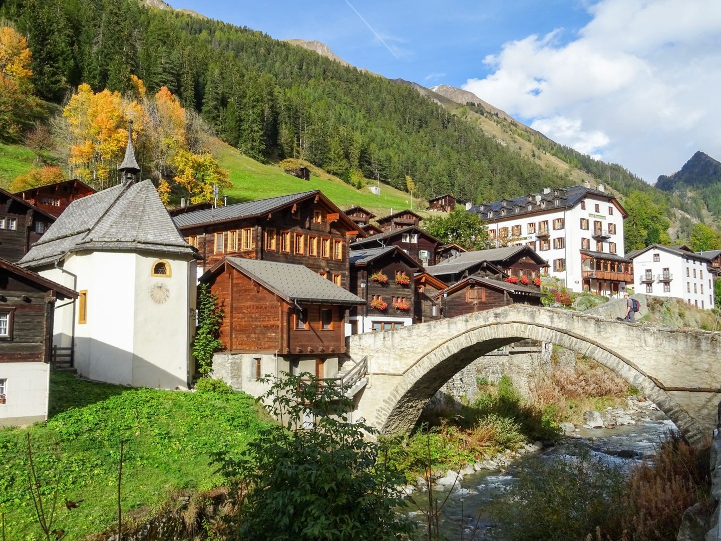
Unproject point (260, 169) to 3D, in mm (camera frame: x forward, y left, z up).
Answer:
(73438, 12580, 12643)

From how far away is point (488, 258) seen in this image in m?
45.3

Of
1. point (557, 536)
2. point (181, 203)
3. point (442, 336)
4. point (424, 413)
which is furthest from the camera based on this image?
point (181, 203)

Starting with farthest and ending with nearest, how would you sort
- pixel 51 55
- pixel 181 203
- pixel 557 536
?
pixel 51 55 → pixel 181 203 → pixel 557 536

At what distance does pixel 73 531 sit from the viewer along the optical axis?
1155 cm

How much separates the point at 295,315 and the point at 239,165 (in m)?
53.8

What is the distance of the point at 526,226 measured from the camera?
61969 mm

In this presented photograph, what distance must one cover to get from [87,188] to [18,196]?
14.6 ft

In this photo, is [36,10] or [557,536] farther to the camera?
[36,10]

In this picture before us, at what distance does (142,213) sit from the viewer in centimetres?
2198

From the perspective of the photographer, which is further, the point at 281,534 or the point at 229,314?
the point at 229,314

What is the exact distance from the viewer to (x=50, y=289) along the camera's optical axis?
16.2 meters

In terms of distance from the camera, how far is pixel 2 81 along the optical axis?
167 feet

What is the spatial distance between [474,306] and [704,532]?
28.4 metres

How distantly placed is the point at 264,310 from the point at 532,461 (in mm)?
11126

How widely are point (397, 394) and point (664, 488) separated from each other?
977 centimetres

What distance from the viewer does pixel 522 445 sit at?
24656mm

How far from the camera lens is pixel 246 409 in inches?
774

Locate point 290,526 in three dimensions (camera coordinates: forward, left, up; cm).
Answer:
(663, 79, -289)

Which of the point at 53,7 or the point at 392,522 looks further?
the point at 53,7

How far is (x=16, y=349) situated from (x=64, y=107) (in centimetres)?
4796

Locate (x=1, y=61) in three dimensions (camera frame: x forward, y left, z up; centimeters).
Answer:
(5406, 3310, 1924)

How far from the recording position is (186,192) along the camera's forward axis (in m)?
56.3
